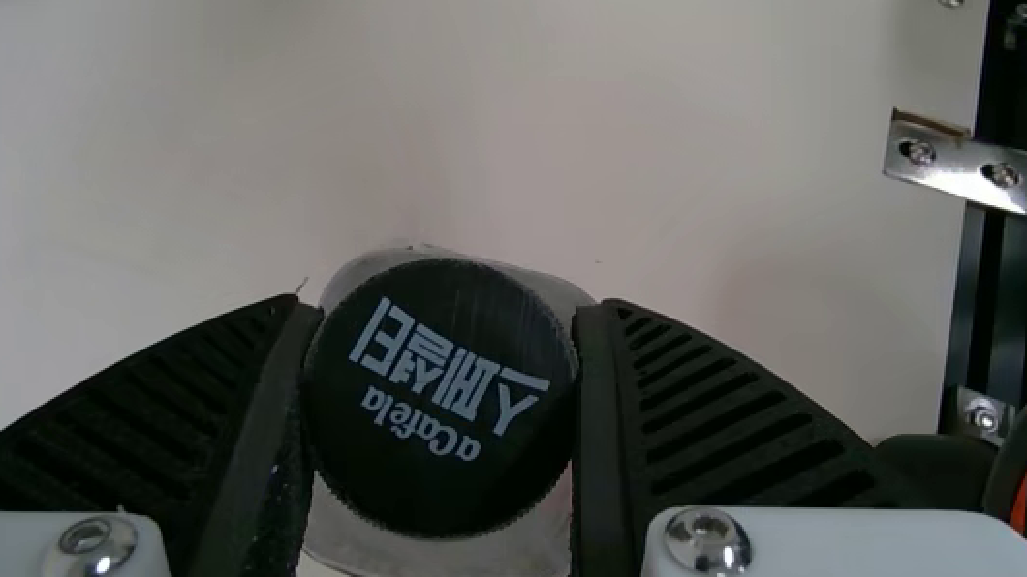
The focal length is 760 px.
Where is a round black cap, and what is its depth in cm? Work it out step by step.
Pixel: (438, 376)
Edges: (438, 260), (438, 537)
Span in the image = 537 - 260 = 277 px
Actual span ≈ 3.8 cm
Depth = focal length × actual span / span in the image = 760 × 3.8 / 277 = 10.4 cm
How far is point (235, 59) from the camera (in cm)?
37.4
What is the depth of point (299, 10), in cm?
38.4
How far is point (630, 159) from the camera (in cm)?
35.5
